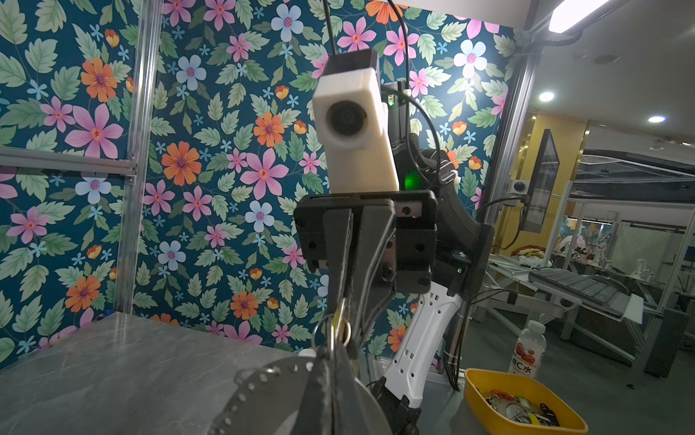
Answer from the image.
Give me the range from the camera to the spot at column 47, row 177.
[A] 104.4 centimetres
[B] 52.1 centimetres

B

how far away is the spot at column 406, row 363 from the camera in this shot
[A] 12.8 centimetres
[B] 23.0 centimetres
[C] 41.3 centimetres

C

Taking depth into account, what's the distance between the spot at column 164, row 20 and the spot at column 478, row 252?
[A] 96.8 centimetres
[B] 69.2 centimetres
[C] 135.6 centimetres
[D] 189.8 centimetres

A

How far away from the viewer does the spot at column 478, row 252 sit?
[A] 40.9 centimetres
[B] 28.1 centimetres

A

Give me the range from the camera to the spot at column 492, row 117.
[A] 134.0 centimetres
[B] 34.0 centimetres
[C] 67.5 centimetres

C

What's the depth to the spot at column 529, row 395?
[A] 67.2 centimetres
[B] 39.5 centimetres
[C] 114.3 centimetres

A

